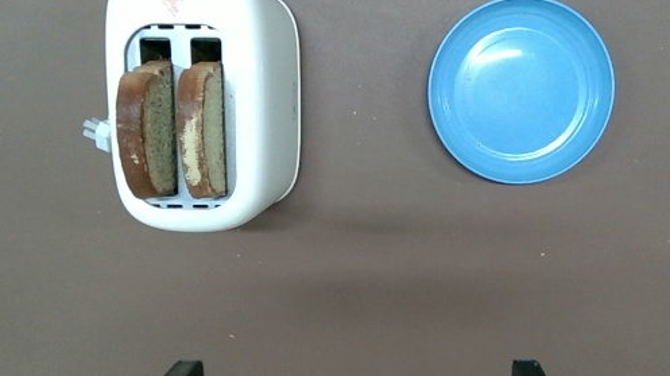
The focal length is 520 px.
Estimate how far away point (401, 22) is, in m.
0.564
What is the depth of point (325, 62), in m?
0.571
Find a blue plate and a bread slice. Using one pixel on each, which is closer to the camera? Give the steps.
Blue plate: at (521, 90), depth ≈ 56.5 cm
Bread slice: at (143, 100), depth ≈ 37.3 cm
Comparison: 37.3 < 56.5
Closer: bread slice
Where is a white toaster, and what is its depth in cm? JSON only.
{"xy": [177, 12], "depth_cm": 40.8}
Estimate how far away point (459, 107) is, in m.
0.568
